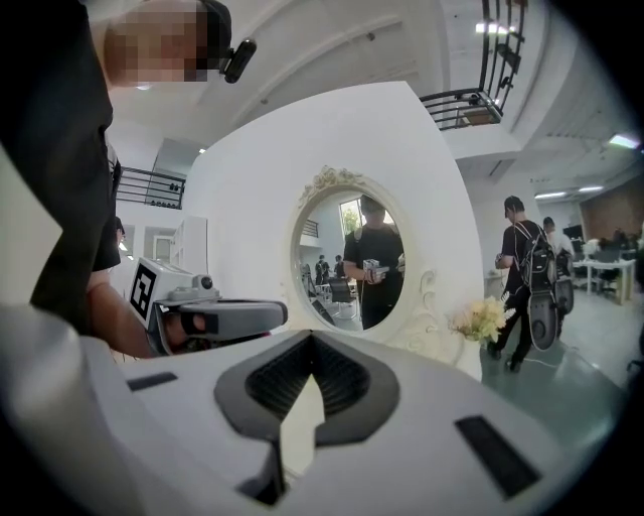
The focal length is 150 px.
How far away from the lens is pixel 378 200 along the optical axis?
485 millimetres

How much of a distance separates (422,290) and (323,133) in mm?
805

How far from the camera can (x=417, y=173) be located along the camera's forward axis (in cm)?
43.2

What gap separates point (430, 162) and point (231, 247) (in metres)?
1.247

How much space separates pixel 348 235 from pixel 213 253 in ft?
4.242

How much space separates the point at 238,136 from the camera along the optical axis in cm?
118.7

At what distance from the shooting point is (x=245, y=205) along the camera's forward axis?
969mm

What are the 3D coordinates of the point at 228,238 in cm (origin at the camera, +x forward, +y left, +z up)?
(108.2, 70.8, 14.7)

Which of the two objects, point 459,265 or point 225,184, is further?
point 225,184

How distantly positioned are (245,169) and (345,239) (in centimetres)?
101.2

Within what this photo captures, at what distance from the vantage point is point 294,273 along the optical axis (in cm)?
68.9

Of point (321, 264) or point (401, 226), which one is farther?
point (321, 264)

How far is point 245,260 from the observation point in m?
0.934

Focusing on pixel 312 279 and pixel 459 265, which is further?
pixel 312 279

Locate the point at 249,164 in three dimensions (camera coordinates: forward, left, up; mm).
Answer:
(992, 535, 701)

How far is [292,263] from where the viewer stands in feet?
2.263

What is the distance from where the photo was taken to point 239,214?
100.3 centimetres

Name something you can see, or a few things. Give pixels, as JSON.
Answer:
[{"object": "backpack", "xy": [528, 267]}]
